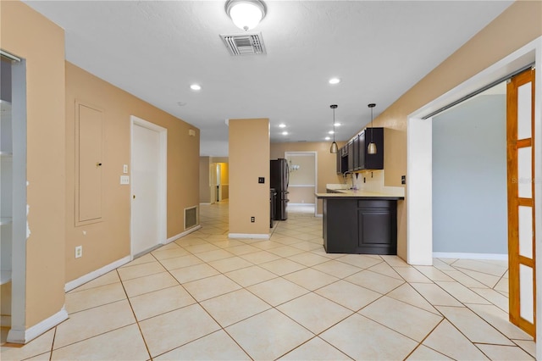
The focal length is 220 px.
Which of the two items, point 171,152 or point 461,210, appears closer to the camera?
point 461,210

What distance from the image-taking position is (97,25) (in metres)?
1.81

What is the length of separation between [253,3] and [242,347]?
2.38 meters

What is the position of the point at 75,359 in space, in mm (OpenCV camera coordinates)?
(-1247, 1144, 1406)

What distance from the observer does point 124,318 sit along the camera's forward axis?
6.07 feet

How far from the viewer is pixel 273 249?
149 inches

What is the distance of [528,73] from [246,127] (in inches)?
149

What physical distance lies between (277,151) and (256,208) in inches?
135

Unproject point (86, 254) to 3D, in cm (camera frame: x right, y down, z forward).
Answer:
(-214, 86, 256)

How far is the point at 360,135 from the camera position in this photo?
14.5 feet

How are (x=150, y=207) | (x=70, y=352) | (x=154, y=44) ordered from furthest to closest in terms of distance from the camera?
(x=150, y=207) > (x=154, y=44) > (x=70, y=352)

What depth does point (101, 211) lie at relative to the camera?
2.74 meters

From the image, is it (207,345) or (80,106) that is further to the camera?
(80,106)

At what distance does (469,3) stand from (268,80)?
190cm

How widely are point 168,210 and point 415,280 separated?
13.1ft

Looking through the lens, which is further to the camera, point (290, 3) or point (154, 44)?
point (154, 44)

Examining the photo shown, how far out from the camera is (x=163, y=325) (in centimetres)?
175

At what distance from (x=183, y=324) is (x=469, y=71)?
10.8 ft

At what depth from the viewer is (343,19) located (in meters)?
1.73

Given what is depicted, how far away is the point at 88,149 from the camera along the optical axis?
2.58 metres

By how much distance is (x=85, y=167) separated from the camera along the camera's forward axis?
2547 millimetres

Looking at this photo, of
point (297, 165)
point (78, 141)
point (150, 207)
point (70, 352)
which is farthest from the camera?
point (297, 165)

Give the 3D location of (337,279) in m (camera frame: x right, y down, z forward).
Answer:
(0.78, 1.16, 2.59)
